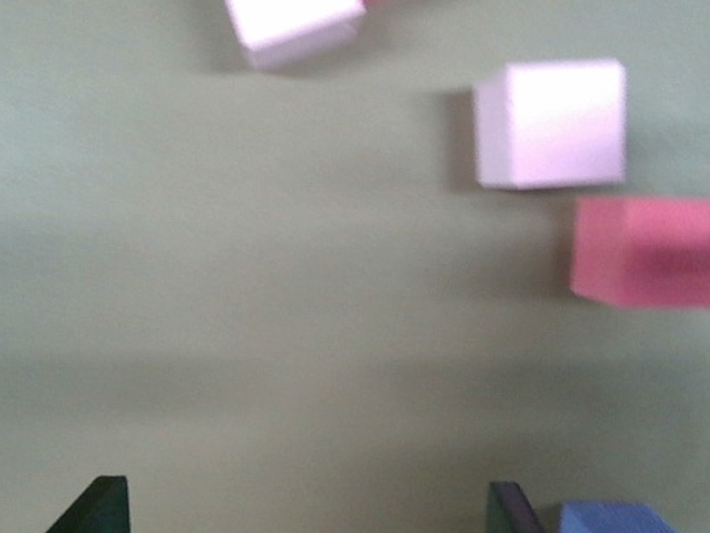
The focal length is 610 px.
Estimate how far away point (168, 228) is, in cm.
36.3
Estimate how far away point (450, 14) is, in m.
0.359
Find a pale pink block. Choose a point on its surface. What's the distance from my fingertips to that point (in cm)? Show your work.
Where the fingertips would meet: at (308, 512), depth ≈ 16.4 cm
Pale pink block: at (550, 118), depth ≈ 30.9 cm
Forward = object depth - fingertip depth = 30.9 - 16.4 = 14.5 cm
Right of the fingertips ≈ 11.4 cm
Down from the fingertips ≈ -14.6 cm
Distance = sqrt(forward^2 + right^2 + down^2) = sqrt(14.5^2 + 11.4^2 + (-14.6)^2) = 23.5 cm
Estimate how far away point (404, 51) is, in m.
0.360
